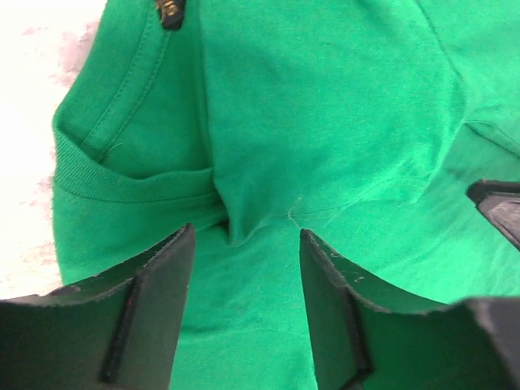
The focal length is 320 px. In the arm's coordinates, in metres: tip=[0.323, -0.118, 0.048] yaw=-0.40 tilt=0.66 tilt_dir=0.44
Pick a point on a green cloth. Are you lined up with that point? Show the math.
Green cloth: pixel (344, 119)
Going straight down, the gripper lands at: (228, 215)
Offset right in the picture ≈ 0.072 m
Offset up in the picture ≈ 0.045 m
Picture right, in the arm's axes = (cos(yaw), sin(yaw)) = (cos(-0.40), sin(-0.40)) = (0.921, -0.389)
Picture up, in the arm's axes = (-sin(yaw), cos(yaw)) = (0.389, 0.921)
Move = offset right × picture right + offset up × picture up = 0.072 × (0.921, -0.389) + 0.045 × (0.389, 0.921) = (0.084, 0.013) m
Goal = tip + move = (0.323, -0.118) + (0.084, 0.013) = (0.407, -0.105) m
Length of the move = √(0.084² + 0.013²) = 0.085 m
Lined up (within 0.02 m)? 0.085 ≥ 0.02, so no
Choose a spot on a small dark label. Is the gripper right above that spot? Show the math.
Small dark label: pixel (171, 22)
Going straight down, the gripper lands at: (228, 215)
Offset right in the picture ≈ -0.021 m
Offset up in the picture ≈ 0.090 m
Picture right, in the arm's axes = (cos(yaw), sin(yaw)) = (cos(-0.40), sin(-0.40)) = (0.921, -0.389)
Picture up, in the arm's axes = (-sin(yaw), cos(yaw)) = (0.389, 0.921)
Move = offset right × picture right + offset up × picture up = -0.021 × (0.921, -0.389) + 0.090 × (0.389, 0.921) = (0.016, 0.091) m
Goal = tip + move = (0.323, -0.118) + (0.016, 0.091) = (0.339, -0.027) m
Length of the move = √(0.016² + 0.091²) = 0.092 m
Lined up (within 0.02 m)? 0.092 ≥ 0.02, so no
